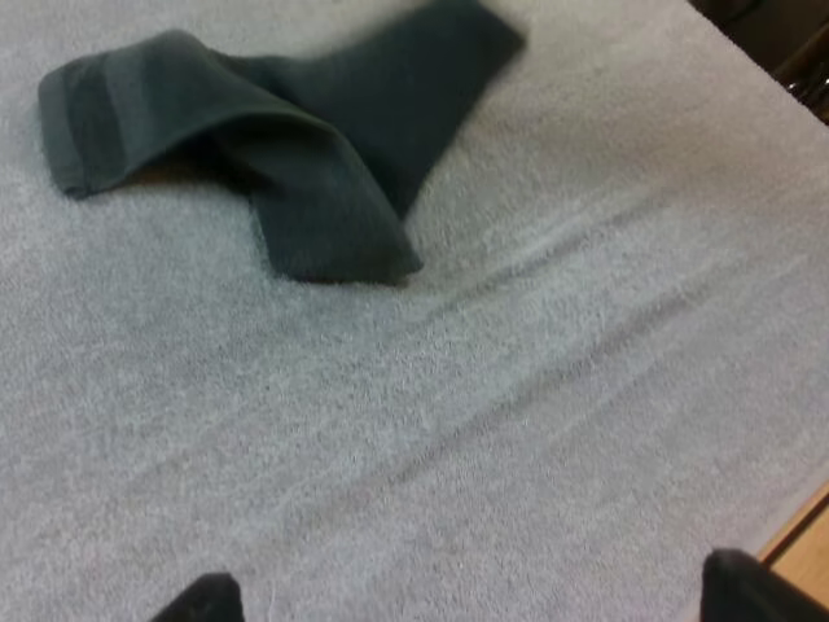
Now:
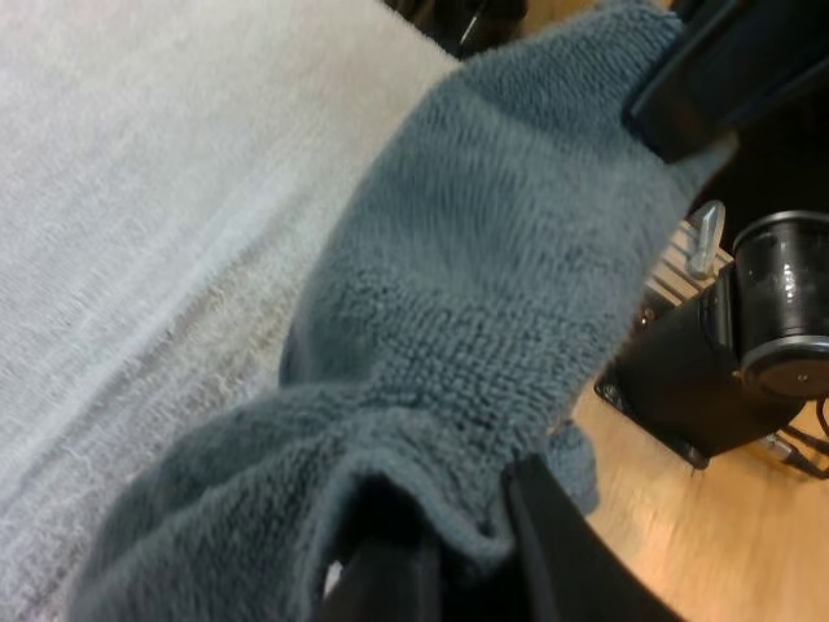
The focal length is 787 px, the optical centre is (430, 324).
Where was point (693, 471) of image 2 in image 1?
out of view
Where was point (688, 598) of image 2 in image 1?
out of view
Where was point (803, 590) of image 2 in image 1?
out of view
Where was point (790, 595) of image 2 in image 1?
out of view
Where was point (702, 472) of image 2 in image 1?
out of view
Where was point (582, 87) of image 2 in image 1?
out of view
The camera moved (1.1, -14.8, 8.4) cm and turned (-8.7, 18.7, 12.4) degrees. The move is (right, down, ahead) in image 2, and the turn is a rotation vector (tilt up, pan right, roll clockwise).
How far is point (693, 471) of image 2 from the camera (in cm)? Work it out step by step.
Match in image 1: out of view, so can't triangulate
Estimated depth ≈ 50.8 cm
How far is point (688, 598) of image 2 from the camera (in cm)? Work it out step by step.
Match in image 1: out of view, so can't triangulate
Estimated depth ≈ 46.3 cm
